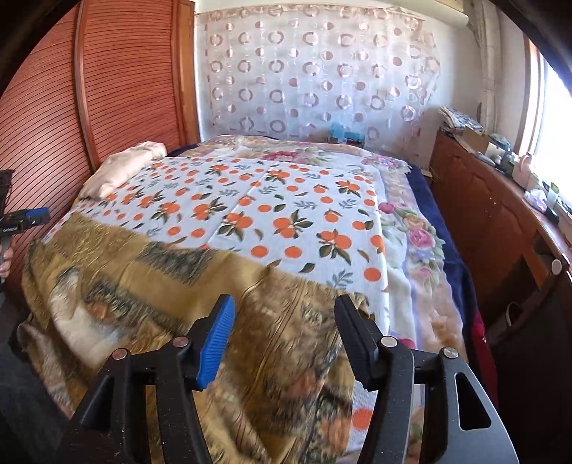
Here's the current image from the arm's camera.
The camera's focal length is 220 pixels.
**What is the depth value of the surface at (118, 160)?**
approximately 0.4 m

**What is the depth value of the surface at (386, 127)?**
approximately 1.6 m

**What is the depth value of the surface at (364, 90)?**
approximately 1.5 m

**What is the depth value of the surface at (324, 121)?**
approximately 1.8 m

